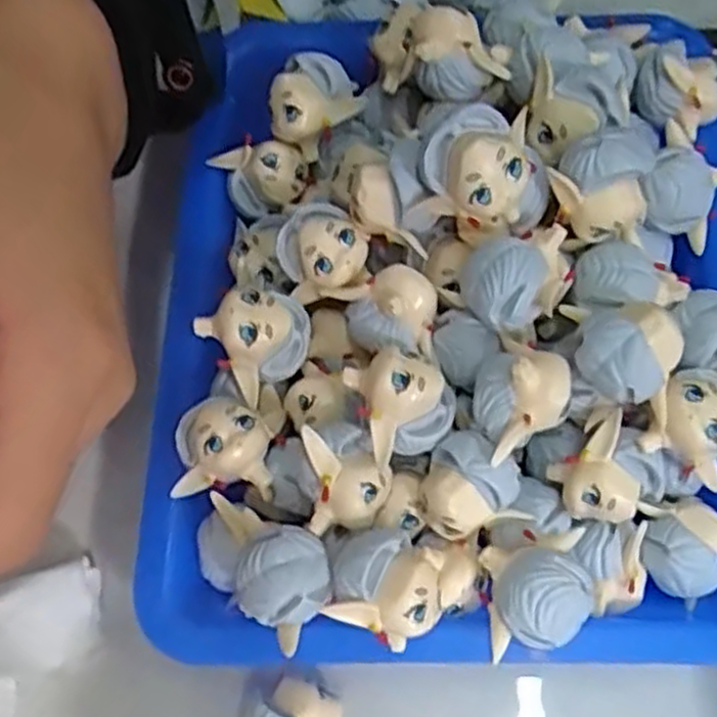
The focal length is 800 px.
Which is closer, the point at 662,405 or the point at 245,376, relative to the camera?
the point at 662,405

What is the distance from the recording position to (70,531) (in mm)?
249

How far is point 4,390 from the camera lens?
0.158 m

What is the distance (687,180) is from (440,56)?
3.12 inches

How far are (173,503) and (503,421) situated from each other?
0.094 meters

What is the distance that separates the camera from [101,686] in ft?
0.744

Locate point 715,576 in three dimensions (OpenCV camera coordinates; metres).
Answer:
(0.095, 0.058, 0.200)

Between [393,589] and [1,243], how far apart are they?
109 millimetres

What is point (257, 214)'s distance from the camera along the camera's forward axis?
0.272m

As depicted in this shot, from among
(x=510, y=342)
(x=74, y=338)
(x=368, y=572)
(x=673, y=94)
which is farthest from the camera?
(x=673, y=94)

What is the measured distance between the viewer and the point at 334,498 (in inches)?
7.82

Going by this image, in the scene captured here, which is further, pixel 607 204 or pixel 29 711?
pixel 29 711

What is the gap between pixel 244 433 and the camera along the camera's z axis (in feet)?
0.695

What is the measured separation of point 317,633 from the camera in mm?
203

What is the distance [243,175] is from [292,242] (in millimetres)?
45

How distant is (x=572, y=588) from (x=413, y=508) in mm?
50

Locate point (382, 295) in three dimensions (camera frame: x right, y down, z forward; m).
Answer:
(0.007, -0.016, 0.215)

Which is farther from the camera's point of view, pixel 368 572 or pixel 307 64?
pixel 307 64

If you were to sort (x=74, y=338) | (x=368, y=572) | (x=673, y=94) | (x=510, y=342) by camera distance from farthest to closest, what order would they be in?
(x=673, y=94) → (x=510, y=342) → (x=368, y=572) → (x=74, y=338)

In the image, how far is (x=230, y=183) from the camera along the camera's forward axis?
0.892 feet

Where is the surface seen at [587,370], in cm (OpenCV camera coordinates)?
(5.7, 0.3, 19.3)

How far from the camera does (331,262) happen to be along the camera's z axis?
0.733 ft
